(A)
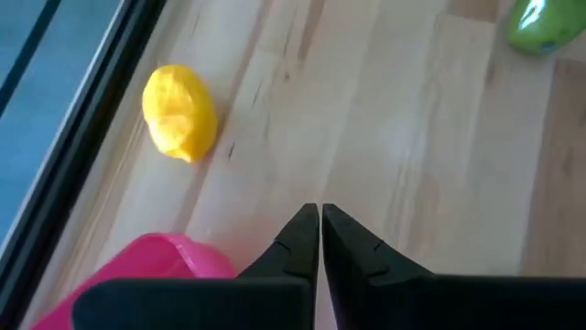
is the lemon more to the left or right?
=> left
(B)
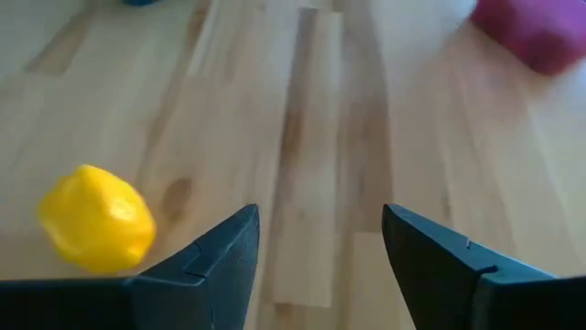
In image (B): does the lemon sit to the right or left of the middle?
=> left
